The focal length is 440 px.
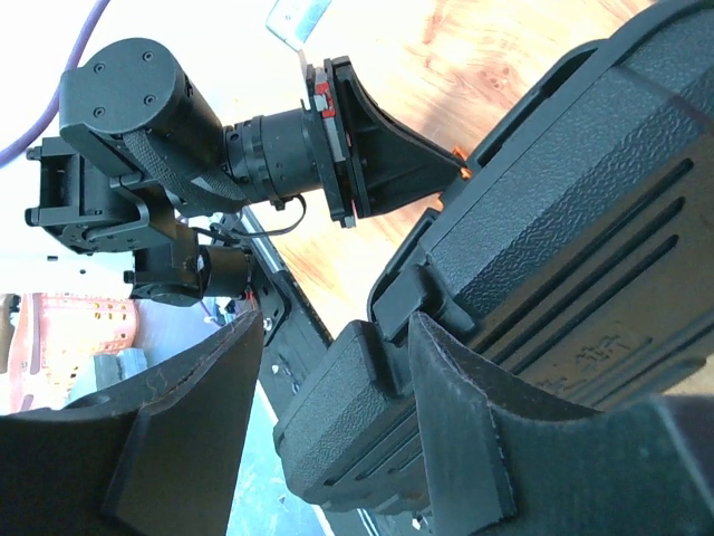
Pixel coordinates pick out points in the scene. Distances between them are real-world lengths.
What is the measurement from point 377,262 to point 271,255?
17.2 centimetres

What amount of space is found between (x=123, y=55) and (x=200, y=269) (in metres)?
0.291

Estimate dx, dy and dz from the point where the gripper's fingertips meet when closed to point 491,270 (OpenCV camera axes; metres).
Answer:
(0.056, -0.017, 0.007)

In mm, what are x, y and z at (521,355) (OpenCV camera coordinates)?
(71, 38, 183)

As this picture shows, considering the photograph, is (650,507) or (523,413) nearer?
(650,507)

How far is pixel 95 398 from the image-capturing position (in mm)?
77

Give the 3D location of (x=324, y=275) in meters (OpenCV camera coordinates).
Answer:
(-0.031, 0.011, 0.451)

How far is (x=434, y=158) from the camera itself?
0.303 m

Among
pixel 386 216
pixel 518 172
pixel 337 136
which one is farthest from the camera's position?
pixel 386 216

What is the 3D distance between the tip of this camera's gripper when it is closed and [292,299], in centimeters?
34.1

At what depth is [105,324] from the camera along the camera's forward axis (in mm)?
780

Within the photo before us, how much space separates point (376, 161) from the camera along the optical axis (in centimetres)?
29.7

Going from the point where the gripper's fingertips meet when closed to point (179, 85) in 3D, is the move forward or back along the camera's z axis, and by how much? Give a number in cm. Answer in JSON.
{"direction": "forward", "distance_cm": 6.8}

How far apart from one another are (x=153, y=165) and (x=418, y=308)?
0.169 meters

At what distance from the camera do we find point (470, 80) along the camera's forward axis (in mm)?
339

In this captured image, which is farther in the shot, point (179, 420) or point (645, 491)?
point (179, 420)

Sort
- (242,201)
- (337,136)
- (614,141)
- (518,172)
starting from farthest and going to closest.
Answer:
(242,201) > (337,136) > (518,172) > (614,141)

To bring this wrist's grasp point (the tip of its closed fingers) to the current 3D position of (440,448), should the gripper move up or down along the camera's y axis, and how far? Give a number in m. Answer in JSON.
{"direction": "down", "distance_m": 0.023}

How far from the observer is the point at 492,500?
0.065 meters

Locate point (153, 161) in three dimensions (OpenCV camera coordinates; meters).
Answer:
(-0.109, -0.056, 0.235)

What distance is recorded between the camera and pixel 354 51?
17.29 inches

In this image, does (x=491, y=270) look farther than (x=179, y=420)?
Yes

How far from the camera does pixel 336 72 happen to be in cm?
25.9

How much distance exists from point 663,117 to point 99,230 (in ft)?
1.023

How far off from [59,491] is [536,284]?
145 mm

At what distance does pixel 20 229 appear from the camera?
0.931ft

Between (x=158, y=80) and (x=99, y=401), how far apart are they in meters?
0.190
